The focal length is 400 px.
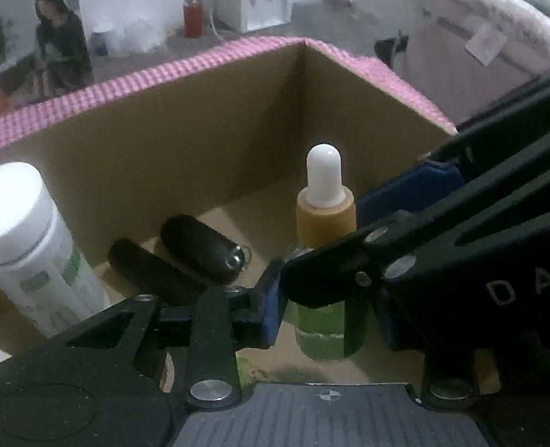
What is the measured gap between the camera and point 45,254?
0.159 metres

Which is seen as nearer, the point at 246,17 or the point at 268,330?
the point at 268,330

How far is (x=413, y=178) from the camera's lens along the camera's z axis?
125 mm

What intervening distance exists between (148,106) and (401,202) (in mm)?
144

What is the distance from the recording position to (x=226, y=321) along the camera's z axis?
0.297 ft

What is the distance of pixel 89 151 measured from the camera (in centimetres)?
19.9

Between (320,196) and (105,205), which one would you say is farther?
(105,205)

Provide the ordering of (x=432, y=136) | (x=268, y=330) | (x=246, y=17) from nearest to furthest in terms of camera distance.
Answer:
1. (x=268, y=330)
2. (x=432, y=136)
3. (x=246, y=17)

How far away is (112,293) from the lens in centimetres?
23.7

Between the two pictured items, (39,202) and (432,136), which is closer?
(39,202)

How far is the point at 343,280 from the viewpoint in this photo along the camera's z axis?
0.338 feet

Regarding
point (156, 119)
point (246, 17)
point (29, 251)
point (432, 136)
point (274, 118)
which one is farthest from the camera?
point (246, 17)

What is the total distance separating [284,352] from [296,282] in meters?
0.121

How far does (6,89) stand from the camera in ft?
2.578

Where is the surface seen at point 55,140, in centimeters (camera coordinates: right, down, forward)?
(-11.3, -3.8, 18.3)

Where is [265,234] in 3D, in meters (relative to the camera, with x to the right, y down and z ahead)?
(-0.007, 0.007, 0.271)

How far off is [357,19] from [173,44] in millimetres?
812

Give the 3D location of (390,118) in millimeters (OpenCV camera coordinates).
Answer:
(61, -56, 206)

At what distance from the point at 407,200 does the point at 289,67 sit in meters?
0.148

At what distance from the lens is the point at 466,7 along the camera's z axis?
497mm

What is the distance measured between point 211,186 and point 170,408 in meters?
0.215

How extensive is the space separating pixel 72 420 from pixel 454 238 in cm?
7.2

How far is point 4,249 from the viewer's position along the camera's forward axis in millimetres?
142
